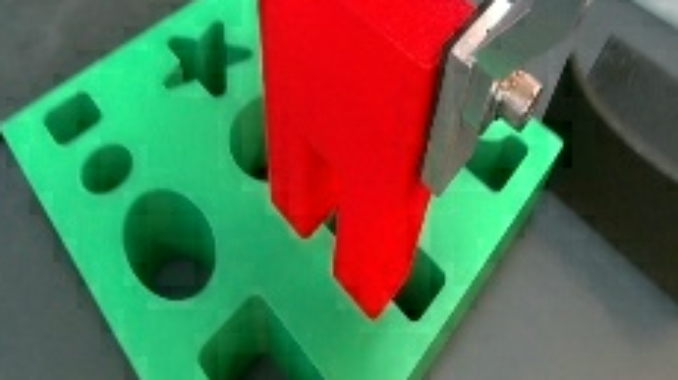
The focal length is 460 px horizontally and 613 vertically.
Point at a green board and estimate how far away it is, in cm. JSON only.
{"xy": [148, 163], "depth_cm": 25.0}
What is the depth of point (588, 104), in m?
0.271
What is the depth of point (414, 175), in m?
0.133
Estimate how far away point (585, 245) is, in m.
0.294
